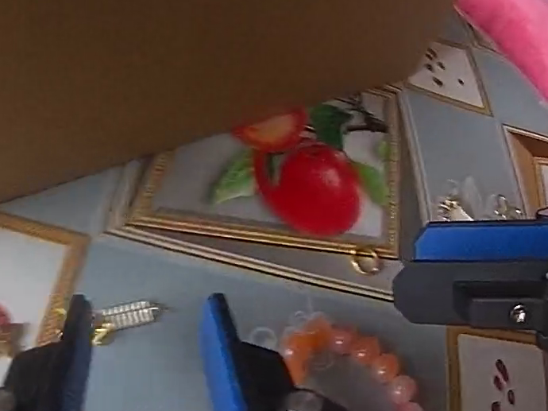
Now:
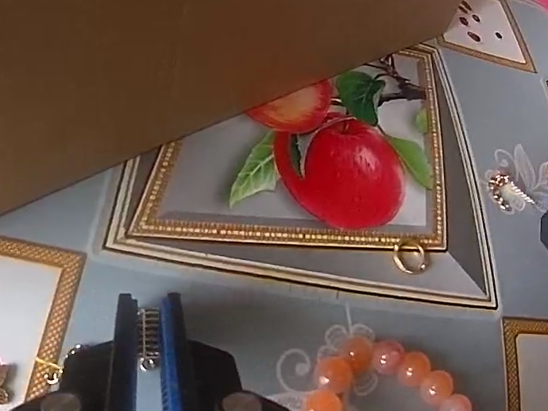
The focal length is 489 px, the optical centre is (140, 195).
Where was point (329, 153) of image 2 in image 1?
[299, 170]
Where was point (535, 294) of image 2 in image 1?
hidden
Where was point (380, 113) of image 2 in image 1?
[345, 141]
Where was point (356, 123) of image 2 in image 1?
[324, 147]
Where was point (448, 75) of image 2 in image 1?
[409, 113]
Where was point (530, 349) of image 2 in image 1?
[471, 347]
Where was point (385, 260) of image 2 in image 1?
[343, 261]
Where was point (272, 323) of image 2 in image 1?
[245, 305]
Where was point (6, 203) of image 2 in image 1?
[24, 188]
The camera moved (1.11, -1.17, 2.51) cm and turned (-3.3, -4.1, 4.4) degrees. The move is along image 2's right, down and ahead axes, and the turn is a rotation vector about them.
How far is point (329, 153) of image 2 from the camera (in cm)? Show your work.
In image 1: (299, 170)
Lens distortion: too large to triangulate
Depth ≈ 16.2 cm
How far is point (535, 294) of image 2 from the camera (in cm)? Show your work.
In image 1: hidden, so can't triangulate
Depth ≈ 13.2 cm
